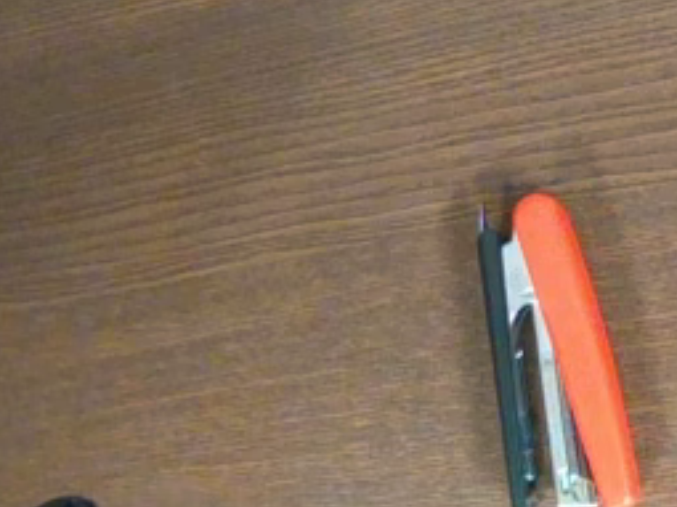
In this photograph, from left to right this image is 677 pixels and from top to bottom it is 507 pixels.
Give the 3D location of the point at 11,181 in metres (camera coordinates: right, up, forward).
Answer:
(-0.131, 0.030, 0.397)

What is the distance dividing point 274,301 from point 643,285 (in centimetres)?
13.8

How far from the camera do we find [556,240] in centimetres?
27.0

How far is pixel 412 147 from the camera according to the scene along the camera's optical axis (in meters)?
0.320

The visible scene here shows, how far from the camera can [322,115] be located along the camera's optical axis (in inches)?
13.28

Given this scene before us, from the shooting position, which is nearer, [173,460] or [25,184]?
[173,460]

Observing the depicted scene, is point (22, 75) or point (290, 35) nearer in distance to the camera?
point (290, 35)

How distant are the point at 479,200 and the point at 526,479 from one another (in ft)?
0.321

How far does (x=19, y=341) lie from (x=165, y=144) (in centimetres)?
9.9

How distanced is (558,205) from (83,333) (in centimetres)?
20.0

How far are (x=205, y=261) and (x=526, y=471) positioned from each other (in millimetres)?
149

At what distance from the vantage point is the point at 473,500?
0.295m

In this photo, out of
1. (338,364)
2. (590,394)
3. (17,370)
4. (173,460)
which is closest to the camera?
(590,394)

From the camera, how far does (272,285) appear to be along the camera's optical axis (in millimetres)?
338

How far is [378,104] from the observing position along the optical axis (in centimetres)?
32.8

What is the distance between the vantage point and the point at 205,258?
35.2 centimetres

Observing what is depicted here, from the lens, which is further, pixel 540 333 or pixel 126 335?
pixel 126 335

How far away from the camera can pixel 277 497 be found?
0.327 m

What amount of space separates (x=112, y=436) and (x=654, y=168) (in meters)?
0.229

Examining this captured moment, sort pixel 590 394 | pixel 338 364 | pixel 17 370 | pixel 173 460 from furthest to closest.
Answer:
pixel 17 370, pixel 173 460, pixel 338 364, pixel 590 394

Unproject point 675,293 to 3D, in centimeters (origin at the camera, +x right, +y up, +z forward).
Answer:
(11.1, -1.4, 27.2)

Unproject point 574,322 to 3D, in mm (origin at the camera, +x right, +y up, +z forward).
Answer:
(74, -22, 265)

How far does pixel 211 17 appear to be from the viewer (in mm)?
364
